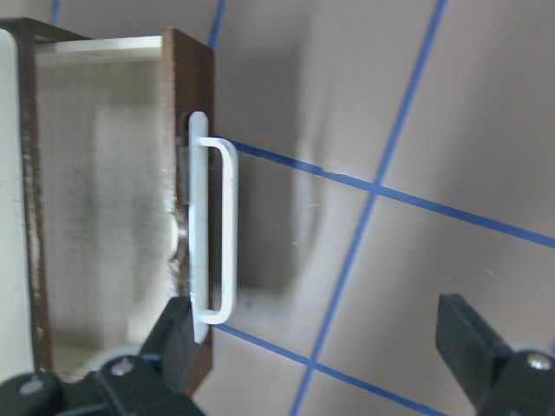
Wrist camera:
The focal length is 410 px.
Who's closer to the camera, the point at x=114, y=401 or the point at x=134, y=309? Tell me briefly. Should be the point at x=114, y=401.
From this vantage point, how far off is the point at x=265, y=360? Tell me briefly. Depth: 20.8 in.
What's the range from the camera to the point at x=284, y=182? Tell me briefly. Estimated at 19.0 in.
